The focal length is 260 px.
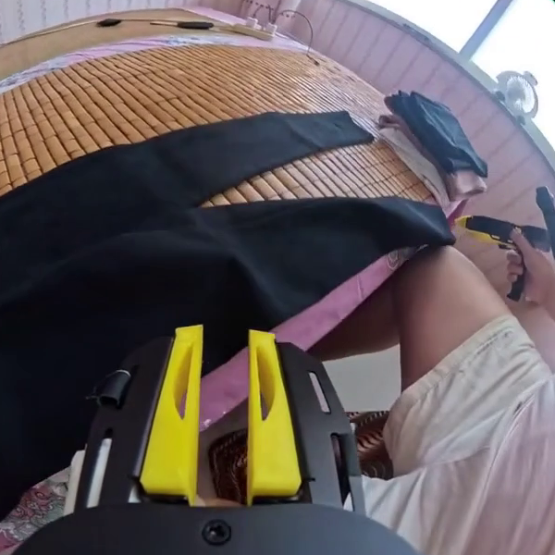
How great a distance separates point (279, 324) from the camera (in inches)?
10.67

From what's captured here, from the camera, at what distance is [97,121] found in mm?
346

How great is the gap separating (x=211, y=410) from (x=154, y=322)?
0.103 metres

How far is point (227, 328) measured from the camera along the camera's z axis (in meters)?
0.249

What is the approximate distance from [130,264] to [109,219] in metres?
0.072

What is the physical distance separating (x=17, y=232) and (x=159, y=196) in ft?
0.590

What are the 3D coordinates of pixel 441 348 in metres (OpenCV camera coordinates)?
(0.227, 0.083, 0.314)

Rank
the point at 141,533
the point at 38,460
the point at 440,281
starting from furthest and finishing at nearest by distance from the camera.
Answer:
1. the point at 440,281
2. the point at 38,460
3. the point at 141,533

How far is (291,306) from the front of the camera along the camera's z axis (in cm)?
28.8

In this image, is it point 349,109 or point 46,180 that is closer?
point 46,180

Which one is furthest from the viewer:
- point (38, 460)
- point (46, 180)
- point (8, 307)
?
point (46, 180)

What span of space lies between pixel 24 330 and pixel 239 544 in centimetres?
26.7

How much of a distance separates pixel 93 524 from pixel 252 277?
10.06 inches

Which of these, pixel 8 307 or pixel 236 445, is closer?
pixel 8 307

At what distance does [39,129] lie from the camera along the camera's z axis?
11.77 inches

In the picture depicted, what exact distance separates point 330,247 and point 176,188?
0.694 feet

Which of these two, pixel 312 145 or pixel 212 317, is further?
pixel 312 145

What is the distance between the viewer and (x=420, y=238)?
1.389 ft

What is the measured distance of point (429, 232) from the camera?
434 mm

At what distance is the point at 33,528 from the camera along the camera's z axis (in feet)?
0.308

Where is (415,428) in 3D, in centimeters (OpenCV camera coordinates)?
(16.4, 15.8, 24.3)

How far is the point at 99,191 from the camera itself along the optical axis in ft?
0.866

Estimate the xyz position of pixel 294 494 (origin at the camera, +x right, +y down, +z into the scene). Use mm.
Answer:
(7, 56, 53)
